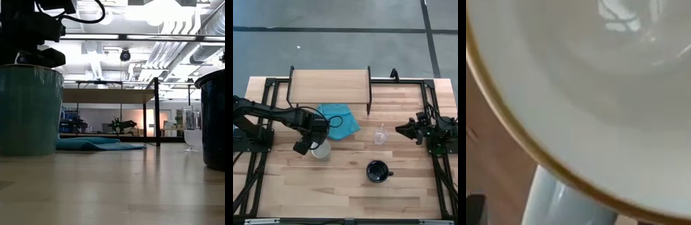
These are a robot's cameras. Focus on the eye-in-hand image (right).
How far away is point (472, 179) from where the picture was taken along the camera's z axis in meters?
0.20

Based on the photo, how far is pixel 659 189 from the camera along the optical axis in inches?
3.60

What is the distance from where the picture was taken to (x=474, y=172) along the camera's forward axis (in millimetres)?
203

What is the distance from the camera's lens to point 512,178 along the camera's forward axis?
20.4cm

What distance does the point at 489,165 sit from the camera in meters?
0.20

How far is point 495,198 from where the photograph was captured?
20.6 centimetres
